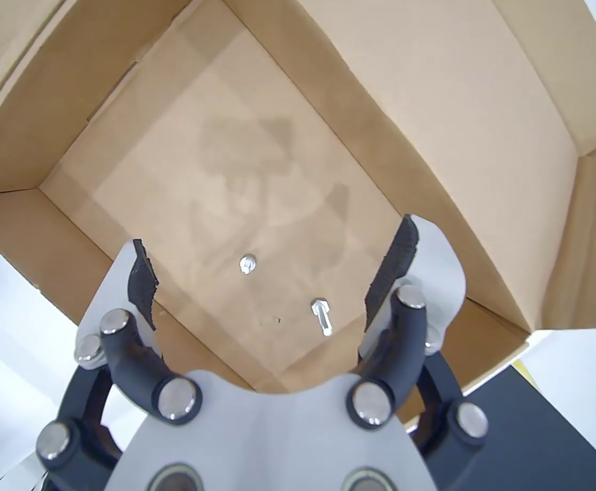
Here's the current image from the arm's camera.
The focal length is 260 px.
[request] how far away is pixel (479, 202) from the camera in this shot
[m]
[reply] 0.146 metres
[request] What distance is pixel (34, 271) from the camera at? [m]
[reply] 0.144 metres
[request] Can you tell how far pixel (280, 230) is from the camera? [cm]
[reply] 20.6 centimetres
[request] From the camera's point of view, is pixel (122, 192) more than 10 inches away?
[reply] no
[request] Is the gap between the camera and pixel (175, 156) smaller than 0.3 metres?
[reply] yes
